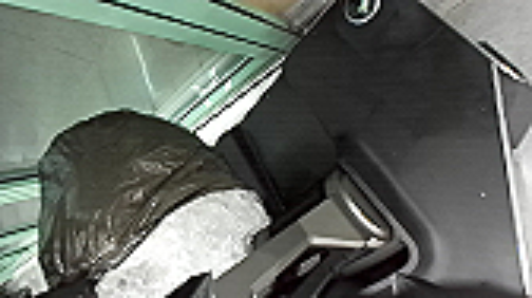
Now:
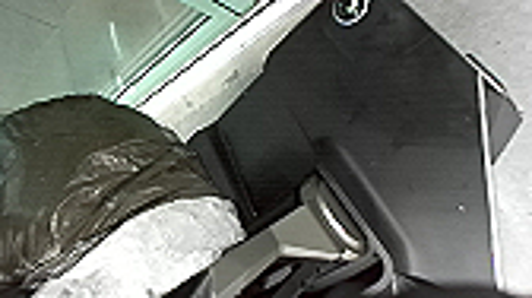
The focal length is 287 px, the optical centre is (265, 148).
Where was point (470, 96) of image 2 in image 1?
[485, 86]
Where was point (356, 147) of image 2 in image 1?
[375, 140]
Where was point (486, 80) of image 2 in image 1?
[500, 70]
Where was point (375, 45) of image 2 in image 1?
[388, 41]
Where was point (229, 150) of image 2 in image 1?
[254, 150]
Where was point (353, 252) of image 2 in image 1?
[378, 239]
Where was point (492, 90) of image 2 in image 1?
[508, 78]
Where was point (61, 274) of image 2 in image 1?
[118, 264]
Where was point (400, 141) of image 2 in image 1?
[418, 132]
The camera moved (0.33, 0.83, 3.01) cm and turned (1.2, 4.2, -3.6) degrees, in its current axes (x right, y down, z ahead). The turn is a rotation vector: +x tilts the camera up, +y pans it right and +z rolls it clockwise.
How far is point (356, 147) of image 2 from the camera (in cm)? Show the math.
In image 1: (375, 140)
Lens distortion: small
Without the rotation = (375, 140) rotated by (-1.2, -4.2, 3.6) degrees = (352, 152)
Disparity in y = 152 - 147 = 5 px, too small to triangulate
Depth ≈ 42.5 cm
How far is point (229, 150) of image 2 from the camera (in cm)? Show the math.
In image 1: (254, 150)
Lens distortion: small
Without the rotation = (254, 150) rotated by (-1.2, -4.2, 3.6) degrees = (233, 155)
Disparity in y = 155 - 150 = 5 px, too small to triangulate
Depth ≈ 57.3 cm
